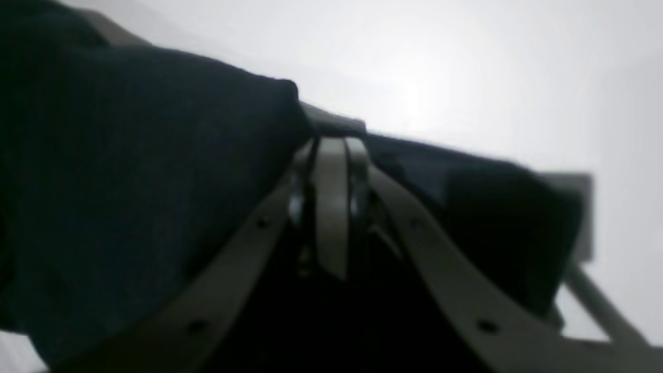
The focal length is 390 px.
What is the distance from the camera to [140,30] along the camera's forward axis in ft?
0.622

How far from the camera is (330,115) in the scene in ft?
0.544

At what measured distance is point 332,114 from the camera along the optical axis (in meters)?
0.166

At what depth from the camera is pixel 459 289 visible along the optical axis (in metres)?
0.066

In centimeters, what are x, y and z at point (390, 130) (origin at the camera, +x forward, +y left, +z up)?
(16.0, -2.4, 2.3)

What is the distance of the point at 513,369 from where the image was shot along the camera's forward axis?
4.9 centimetres

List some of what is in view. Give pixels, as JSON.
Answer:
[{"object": "t-shirt", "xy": [113, 190]}]

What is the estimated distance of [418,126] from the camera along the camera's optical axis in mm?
156

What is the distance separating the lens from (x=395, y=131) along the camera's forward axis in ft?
0.523

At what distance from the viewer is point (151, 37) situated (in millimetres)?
188
